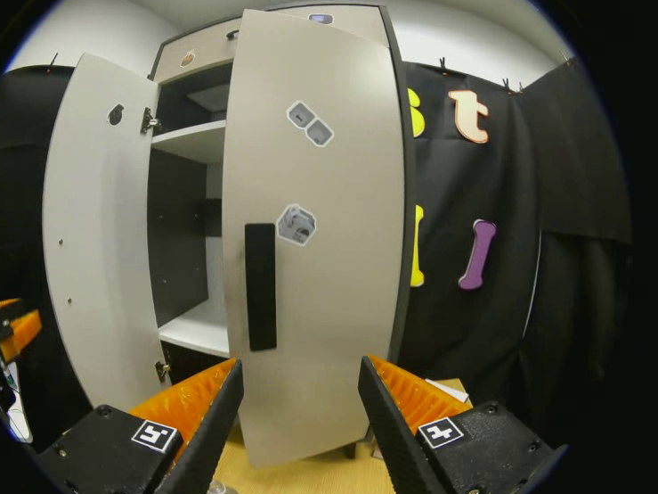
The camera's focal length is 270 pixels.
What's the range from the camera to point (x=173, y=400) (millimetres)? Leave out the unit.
82
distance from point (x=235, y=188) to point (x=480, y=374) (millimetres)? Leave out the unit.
1215
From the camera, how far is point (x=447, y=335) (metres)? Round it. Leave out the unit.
0.91
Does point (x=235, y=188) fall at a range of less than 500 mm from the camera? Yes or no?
Yes
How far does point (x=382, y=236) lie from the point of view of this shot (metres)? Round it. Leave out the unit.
0.34
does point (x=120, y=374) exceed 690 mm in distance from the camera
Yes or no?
No
